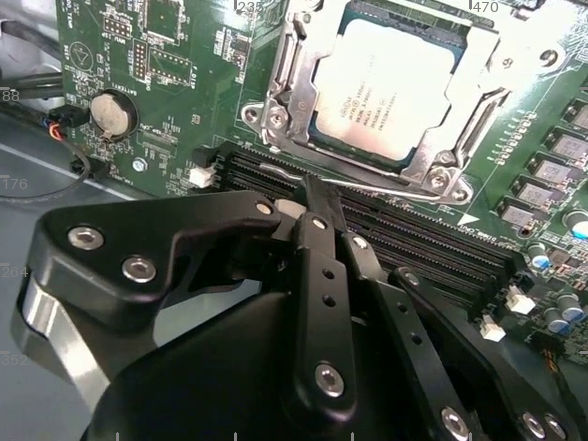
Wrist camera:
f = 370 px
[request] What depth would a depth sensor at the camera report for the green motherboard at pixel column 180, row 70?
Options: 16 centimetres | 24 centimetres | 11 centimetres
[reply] 16 centimetres
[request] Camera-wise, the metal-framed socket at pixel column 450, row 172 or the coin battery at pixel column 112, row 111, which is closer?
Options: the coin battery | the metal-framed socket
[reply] the metal-framed socket
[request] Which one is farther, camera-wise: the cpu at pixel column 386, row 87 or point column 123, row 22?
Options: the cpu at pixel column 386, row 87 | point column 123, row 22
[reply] point column 123, row 22
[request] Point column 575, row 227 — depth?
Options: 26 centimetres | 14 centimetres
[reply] 14 centimetres
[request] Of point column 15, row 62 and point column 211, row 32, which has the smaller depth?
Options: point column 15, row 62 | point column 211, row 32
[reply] point column 211, row 32
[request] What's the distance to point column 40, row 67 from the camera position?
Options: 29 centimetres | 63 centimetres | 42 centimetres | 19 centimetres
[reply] 19 centimetres
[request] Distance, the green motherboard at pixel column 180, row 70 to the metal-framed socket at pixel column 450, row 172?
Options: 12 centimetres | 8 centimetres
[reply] 12 centimetres
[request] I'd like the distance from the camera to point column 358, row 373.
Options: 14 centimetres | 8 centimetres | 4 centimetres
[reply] 8 centimetres
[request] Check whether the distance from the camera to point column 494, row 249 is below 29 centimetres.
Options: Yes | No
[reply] Yes
